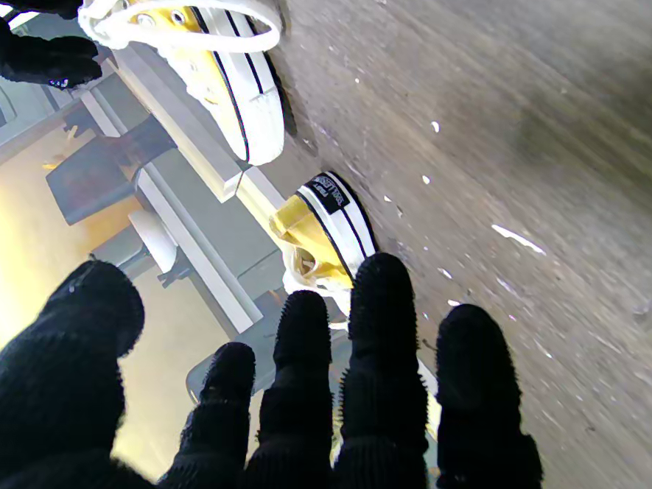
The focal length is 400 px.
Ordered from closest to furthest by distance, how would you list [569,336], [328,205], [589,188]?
[589,188] → [569,336] → [328,205]

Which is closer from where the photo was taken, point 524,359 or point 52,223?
point 524,359

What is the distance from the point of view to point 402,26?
155 mm

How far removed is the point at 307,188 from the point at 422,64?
173 mm

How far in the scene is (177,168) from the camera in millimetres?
715

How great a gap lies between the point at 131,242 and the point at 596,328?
0.662 m

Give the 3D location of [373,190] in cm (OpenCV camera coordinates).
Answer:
(3.2, -3.7, 28.3)

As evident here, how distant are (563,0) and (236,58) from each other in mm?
218

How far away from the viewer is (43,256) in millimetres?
666

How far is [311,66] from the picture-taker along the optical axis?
245mm

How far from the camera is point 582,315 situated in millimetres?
173

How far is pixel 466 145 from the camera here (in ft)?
0.549

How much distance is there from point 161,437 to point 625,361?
0.547 meters

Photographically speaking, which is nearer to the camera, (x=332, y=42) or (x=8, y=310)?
(x=332, y=42)

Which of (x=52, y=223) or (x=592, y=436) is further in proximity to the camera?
(x=52, y=223)

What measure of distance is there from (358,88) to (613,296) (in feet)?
0.474

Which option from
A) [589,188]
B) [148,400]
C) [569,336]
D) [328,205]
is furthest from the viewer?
[148,400]

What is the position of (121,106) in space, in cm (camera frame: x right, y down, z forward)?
(-41.2, -27.8, 78.8)

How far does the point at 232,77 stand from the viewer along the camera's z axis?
0.281 metres

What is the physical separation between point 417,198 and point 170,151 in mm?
620

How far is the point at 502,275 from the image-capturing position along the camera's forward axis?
209mm

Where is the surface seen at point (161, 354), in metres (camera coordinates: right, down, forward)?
(-0.247, 0.165, 0.578)

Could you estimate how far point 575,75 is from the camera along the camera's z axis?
0.362 feet
